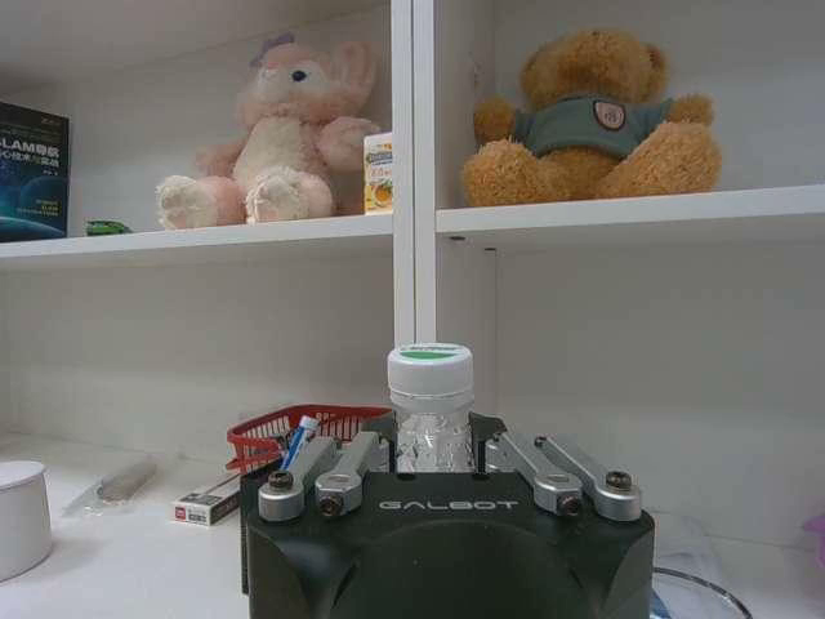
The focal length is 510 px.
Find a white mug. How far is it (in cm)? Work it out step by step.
Pixel: (19, 517)
Edges: (26, 461), (26, 571)
Span in pixels = 571 - 461 = 110 px
Physical span: about 10.8 cm
Depth = focal length * physical span / span in pixels = 510 * 10.8 / 110 = 50.1 cm
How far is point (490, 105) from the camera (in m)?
0.528
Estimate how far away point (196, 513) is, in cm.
60.3
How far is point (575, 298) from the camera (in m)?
0.608
